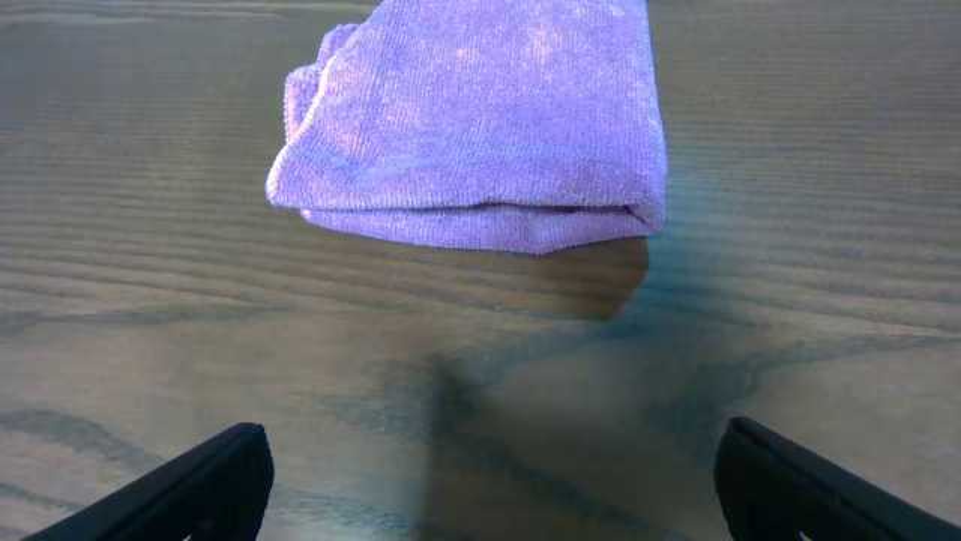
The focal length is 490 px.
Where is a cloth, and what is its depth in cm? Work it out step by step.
Pixel: (472, 114)
Edge pixels: (286, 126), (661, 126)
Span in pixels = 661 - 286 = 375 px
Real span: about 15.2 cm
Depth = focal length * real span / span in pixels = 490 * 15.2 / 375 = 19.9 cm
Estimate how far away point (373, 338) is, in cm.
19.2
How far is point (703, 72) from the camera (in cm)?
23.2
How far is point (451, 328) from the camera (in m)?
0.190
